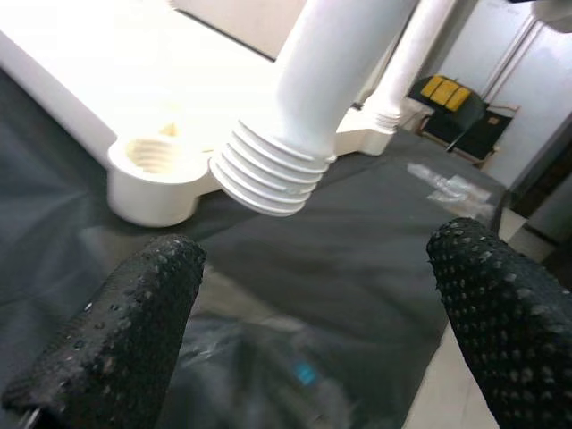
Need to know if the threaded corner socket seen at (156, 161) is further from the camera than the spot at pixel (68, 257).
A: Yes B: No
Answer:
A
How far into the scene is the spot at pixel (29, 134), counting from the camera?
A: 257 millimetres B: 118 millimetres
Answer:
A
From this vantage point, how far off is the spot at pixel (388, 329)?
A: 353 millimetres B: 247 millimetres C: 506 millimetres D: 725 millimetres
Answer:
B
does the spot at pixel (338, 201) exceed 300 millimetres in distance from the camera
A: Yes B: No
Answer:
A
100 millimetres — is the spot at pixel (29, 257) closer than that to the camera?
A: No B: Yes
Answer:
A
